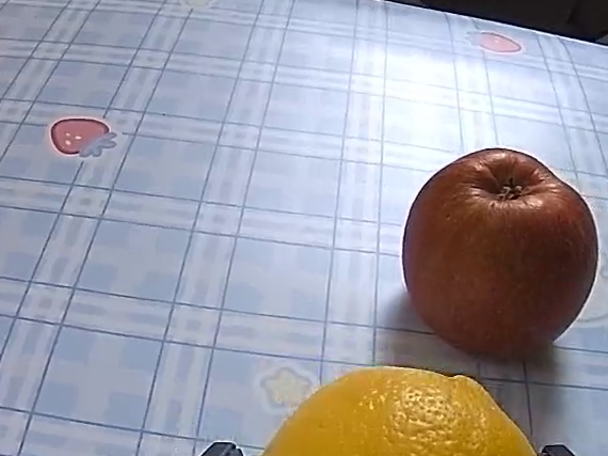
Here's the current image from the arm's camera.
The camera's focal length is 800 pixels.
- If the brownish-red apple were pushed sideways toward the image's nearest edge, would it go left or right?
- right
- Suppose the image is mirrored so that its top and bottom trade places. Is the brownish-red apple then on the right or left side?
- right
